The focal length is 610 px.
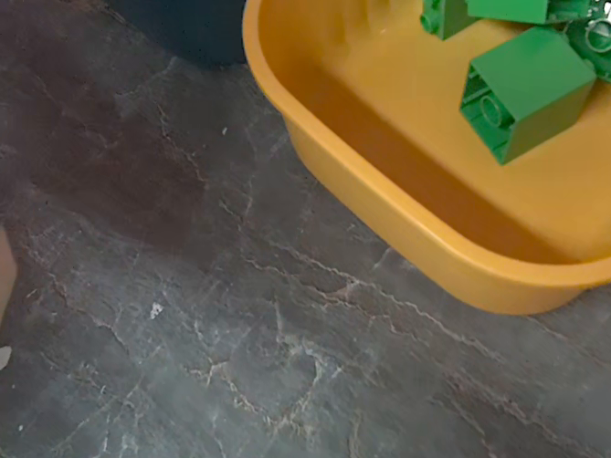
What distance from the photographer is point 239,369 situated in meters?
0.233

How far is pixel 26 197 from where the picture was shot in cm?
27.2

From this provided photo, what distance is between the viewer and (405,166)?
0.256 metres

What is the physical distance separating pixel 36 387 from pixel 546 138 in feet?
0.718

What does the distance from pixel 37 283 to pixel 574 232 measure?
0.699 feet

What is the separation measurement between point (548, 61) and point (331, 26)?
0.093m

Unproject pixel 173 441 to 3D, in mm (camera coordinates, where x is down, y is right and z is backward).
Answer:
(69, -45, -225)

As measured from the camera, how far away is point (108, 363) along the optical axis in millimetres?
239

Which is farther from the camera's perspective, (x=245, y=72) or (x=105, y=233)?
(x=245, y=72)

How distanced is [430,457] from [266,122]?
0.482ft

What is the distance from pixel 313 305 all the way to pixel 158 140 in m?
0.101

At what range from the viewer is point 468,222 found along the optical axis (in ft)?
0.795

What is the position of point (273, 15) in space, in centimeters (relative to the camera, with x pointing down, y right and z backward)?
(-7.5, -1.1, -22.6)

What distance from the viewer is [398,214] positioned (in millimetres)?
181

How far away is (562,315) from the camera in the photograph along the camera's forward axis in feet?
0.747

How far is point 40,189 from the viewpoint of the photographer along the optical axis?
0.896 feet

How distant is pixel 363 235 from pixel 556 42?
4.16 inches

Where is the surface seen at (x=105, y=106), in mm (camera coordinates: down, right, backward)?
(-54, -91, -288)

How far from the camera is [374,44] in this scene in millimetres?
283
